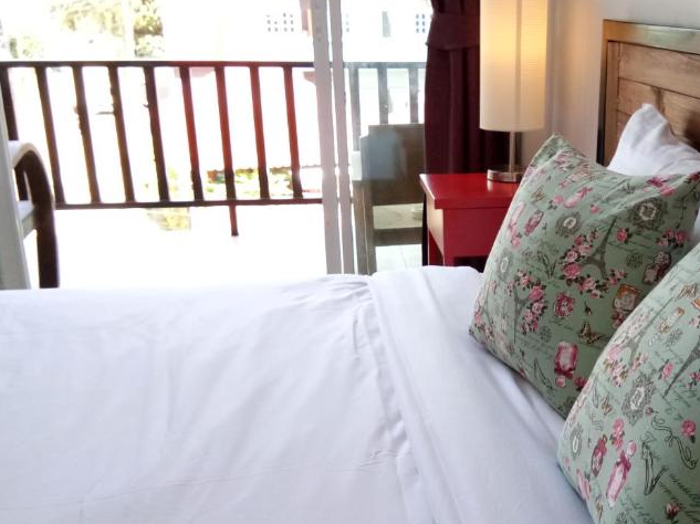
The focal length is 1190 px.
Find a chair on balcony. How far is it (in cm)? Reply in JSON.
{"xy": [388, 190], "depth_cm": 350.4}
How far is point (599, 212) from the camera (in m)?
1.938
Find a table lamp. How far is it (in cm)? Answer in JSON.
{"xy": [512, 63], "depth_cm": 298.2}
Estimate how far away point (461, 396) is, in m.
1.955
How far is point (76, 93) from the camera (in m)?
4.426
